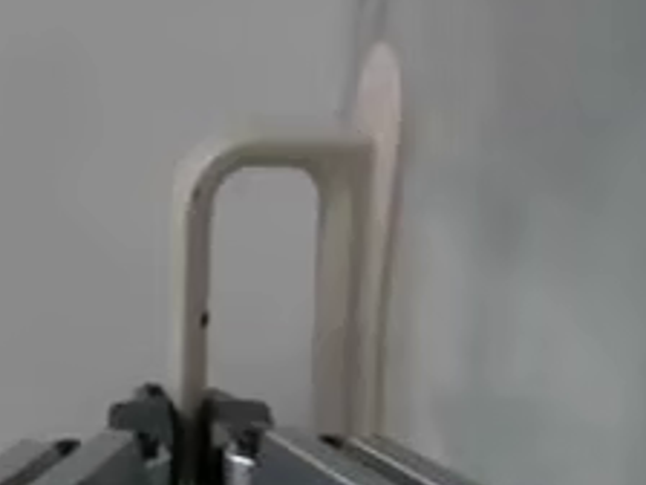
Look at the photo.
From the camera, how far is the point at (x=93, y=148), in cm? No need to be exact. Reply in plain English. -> The depth is 59 centimeters.
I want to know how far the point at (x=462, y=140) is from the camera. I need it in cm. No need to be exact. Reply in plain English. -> The camera is 43 centimeters from the point at (x=462, y=140).
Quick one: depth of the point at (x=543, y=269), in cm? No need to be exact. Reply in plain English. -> It's roughly 35 centimeters from the lens.
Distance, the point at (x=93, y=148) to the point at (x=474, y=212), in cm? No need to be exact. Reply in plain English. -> Close to 27 centimeters.
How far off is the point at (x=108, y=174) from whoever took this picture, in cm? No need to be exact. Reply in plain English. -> Depth: 59 centimeters.
